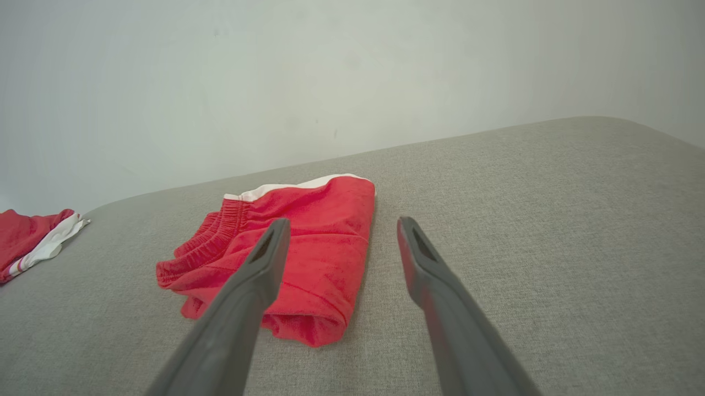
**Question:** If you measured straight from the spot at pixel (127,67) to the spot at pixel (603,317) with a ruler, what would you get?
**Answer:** ~876 mm.

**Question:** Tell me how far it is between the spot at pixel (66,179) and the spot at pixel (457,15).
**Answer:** ~1100 mm.

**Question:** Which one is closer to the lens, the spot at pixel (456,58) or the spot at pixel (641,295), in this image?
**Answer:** The spot at pixel (641,295).

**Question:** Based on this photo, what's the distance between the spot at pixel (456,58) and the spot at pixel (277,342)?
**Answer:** ~576 mm.

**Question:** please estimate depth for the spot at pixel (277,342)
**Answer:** ~191 mm.

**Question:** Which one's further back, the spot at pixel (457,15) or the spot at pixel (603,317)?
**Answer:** The spot at pixel (457,15).

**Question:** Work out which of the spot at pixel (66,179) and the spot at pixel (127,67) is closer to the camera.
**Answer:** The spot at pixel (127,67).

